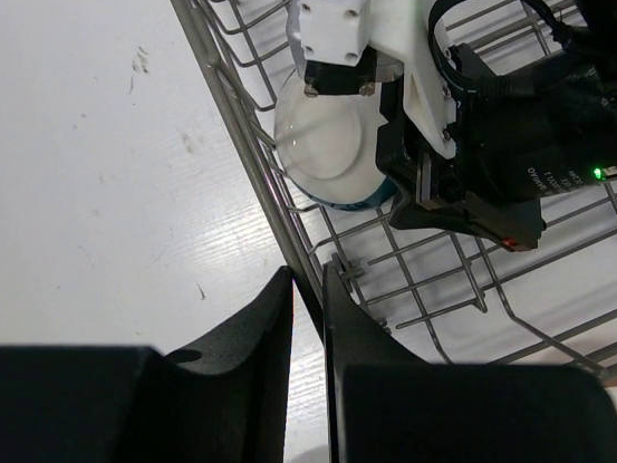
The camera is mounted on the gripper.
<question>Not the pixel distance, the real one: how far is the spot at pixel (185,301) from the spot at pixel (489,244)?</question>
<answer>27.1 centimetres</answer>
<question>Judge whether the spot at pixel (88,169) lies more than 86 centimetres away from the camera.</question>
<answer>no</answer>
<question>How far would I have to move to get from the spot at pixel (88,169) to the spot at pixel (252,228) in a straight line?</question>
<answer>16.3 centimetres</answer>
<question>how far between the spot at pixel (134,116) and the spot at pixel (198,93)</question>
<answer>6.3 centimetres</answer>
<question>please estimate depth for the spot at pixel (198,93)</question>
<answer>39.4 centimetres</answer>
